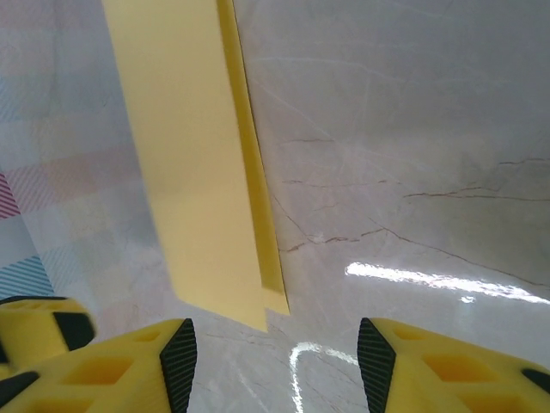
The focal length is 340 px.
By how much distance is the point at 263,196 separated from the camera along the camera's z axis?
0.156 meters

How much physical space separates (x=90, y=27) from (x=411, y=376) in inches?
9.95

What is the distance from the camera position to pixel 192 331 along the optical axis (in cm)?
9.1

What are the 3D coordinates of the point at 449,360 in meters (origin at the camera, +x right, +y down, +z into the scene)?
(0.037, 0.031, 0.068)

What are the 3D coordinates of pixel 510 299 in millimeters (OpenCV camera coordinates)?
(71, 27, 99)

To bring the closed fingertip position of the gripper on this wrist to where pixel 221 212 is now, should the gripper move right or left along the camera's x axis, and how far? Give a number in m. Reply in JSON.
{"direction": "left", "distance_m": 0.028}

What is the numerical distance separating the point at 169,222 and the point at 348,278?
13.5 cm

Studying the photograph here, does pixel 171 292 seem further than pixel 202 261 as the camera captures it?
Yes

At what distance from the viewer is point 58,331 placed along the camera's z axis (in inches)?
7.50

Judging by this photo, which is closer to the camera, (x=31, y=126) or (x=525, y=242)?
(x=525, y=242)

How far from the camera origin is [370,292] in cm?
13.3

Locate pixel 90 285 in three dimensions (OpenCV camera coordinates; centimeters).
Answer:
(-23.6, 10.1, 43.9)

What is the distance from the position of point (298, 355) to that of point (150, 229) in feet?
0.465

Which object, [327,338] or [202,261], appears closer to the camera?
[327,338]

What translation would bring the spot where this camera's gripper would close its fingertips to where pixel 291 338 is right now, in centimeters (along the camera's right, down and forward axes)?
(1.0, 3.4, 8.6)

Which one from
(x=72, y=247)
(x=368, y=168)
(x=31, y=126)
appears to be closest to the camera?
(x=368, y=168)

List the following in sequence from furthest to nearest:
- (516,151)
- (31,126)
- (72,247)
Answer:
(72,247) → (31,126) → (516,151)

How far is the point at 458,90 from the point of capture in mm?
90

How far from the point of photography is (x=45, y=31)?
26.2cm

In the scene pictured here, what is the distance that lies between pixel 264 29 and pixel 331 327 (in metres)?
0.129

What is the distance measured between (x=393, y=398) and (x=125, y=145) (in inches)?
8.87

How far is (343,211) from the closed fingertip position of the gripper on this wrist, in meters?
0.056

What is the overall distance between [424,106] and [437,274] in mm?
55

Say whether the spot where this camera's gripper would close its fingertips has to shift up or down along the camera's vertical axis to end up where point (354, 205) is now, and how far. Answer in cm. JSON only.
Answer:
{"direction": "up", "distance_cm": 3.6}

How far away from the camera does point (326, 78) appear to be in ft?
0.378

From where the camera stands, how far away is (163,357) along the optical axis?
7.0 cm

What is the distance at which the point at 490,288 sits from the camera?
0.102 metres
